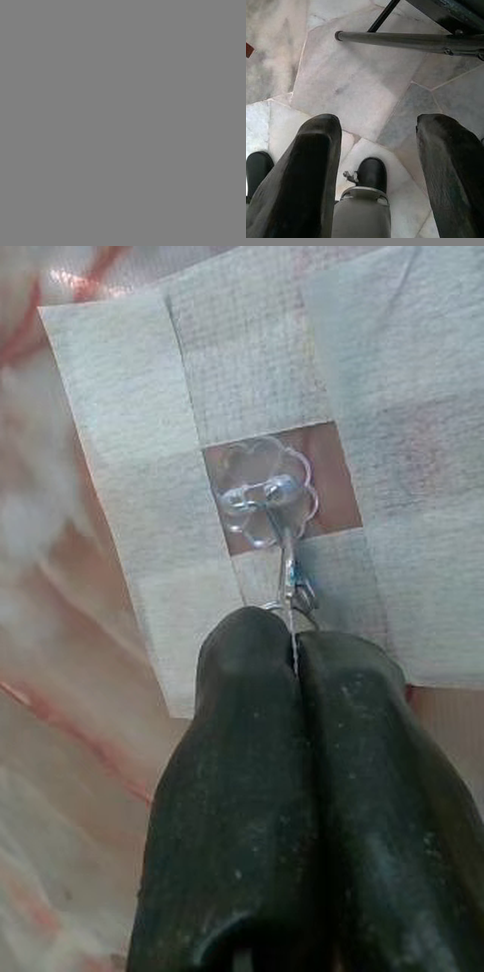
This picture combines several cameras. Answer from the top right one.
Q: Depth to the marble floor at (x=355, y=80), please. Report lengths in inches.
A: roughly 26.1 in
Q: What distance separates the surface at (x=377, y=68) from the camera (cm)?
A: roughly 65.8 cm
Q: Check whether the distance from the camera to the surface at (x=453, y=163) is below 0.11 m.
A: yes
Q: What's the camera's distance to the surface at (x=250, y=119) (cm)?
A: roughly 67.7 cm
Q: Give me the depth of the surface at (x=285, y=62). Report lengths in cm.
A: roughly 67.6 cm
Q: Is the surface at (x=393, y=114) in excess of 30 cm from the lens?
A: yes
